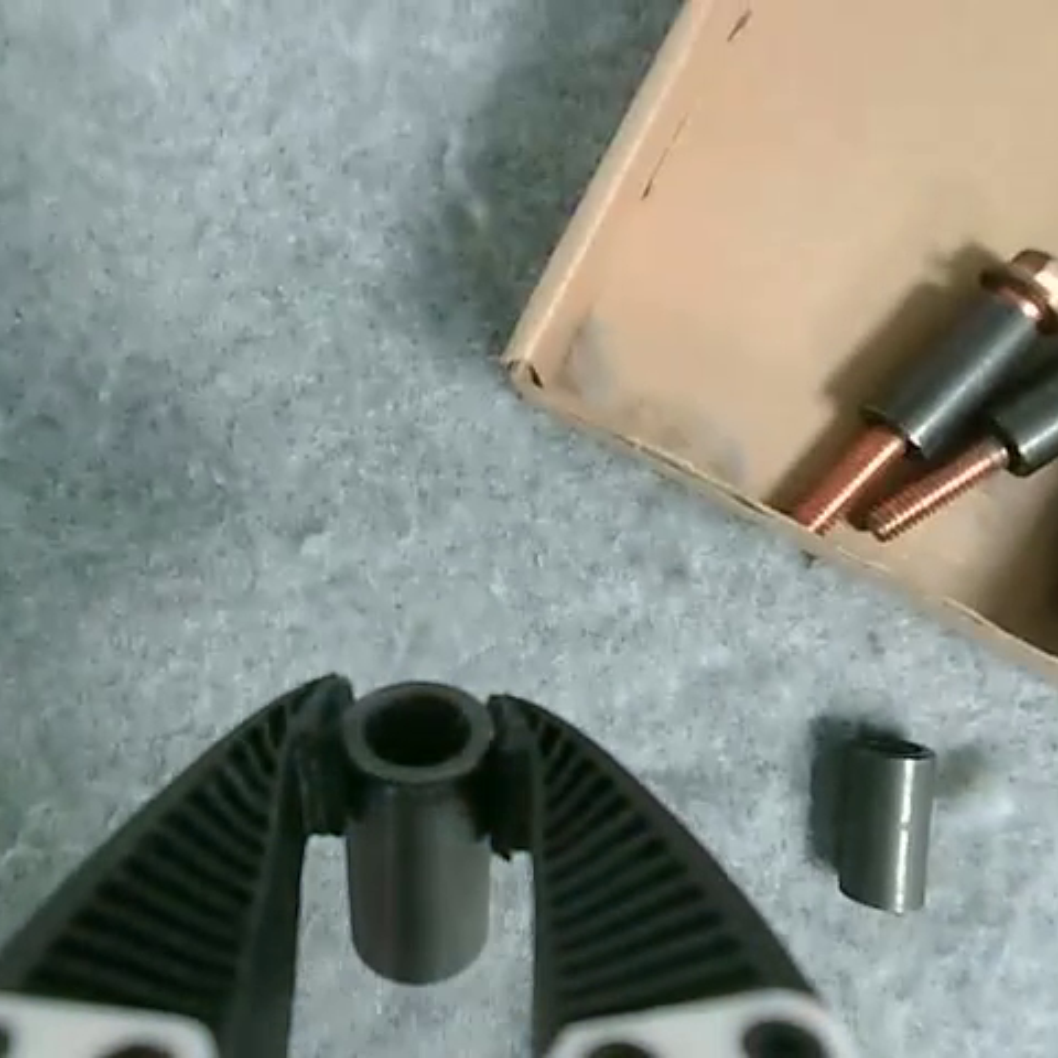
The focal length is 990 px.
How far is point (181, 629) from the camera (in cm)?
24.2
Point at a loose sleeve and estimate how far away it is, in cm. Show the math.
Position in the image: (887, 821)
Endpoints: (876, 907), (890, 734)
Span in pixels = sqrt((890 - 876)**2 + (907 - 734)**2) = 174 px
Physical span ~ 3.7 cm
Depth = focal length * physical span / span in pixels = 990 * 3.7 / 174 = 21.1 cm
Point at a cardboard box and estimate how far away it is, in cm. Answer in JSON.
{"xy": [605, 241], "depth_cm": 19.9}
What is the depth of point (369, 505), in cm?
23.7
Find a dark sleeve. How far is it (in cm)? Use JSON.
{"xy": [415, 860], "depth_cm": 11.2}
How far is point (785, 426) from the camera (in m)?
0.225
